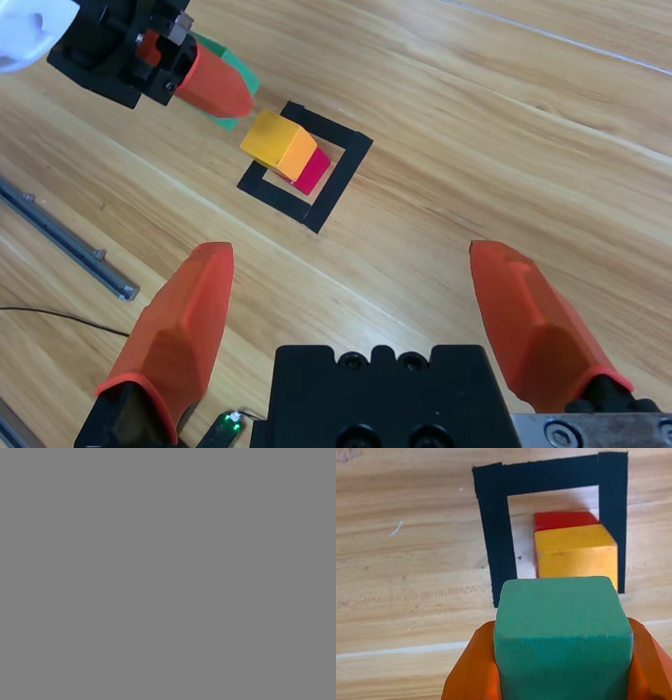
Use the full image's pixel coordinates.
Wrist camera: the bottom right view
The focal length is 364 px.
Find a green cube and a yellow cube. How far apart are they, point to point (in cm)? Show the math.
Green cube: at (560, 642), depth ≈ 10.5 cm
Yellow cube: at (577, 551), depth ≈ 18.2 cm
Difference in the image plane ≈ 4.2 cm
Depth difference = 18.2 − 10.5 = 7.7 cm
Distance = √(difference in the image plane² + depth difference²) = √(4.2² + 7.7²) = 8.8 cm
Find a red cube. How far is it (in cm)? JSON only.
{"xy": [564, 520], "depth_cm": 23.4}
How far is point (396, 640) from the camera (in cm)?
29.0
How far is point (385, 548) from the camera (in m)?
0.26
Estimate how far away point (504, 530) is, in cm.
25.5
